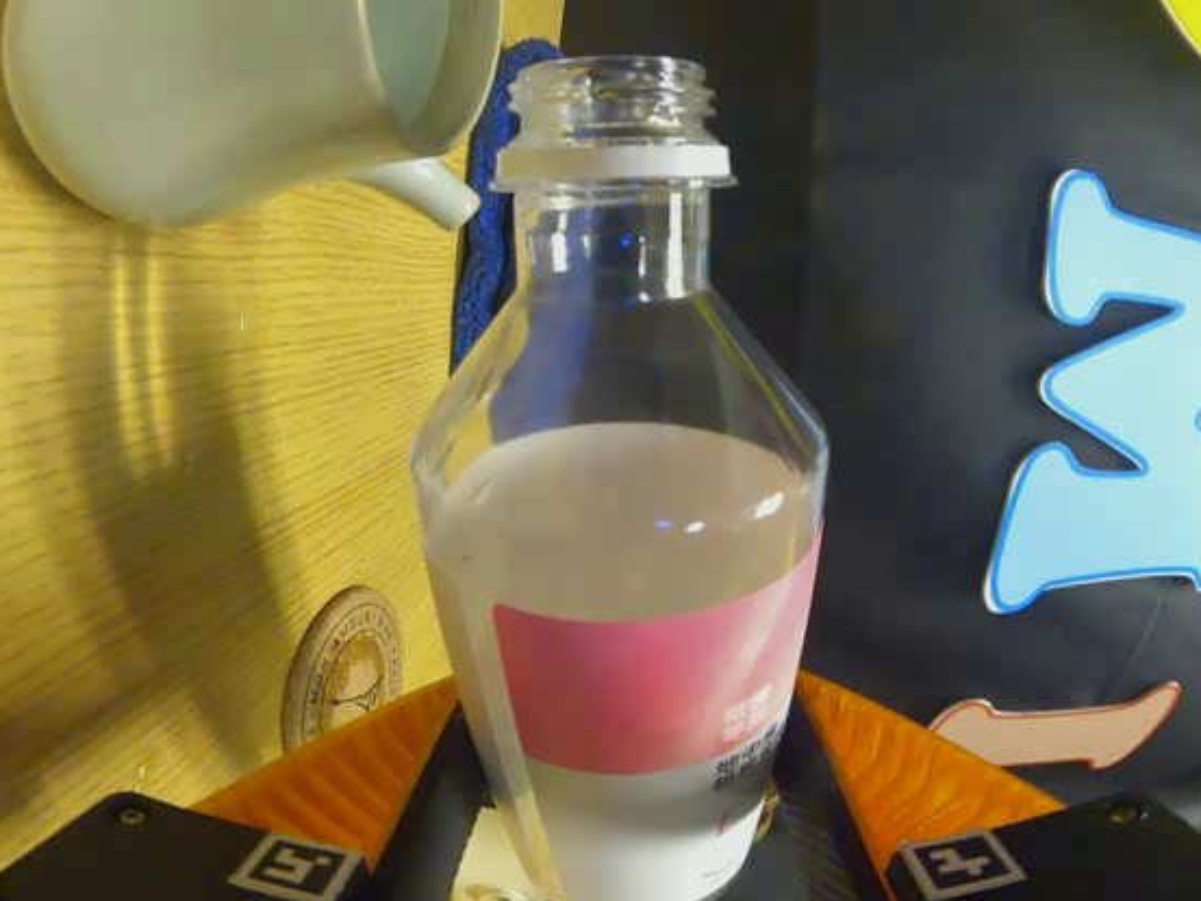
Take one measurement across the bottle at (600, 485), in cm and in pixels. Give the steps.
Real size ≈ 5.1 cm
Edge pixels: (414, 465), (820, 509)
Apparent size = sqrt((820 - 414)^2 + (509 - 465)^2) = 408 px
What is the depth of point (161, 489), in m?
0.141
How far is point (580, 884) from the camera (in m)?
0.105
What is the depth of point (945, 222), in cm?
40.1
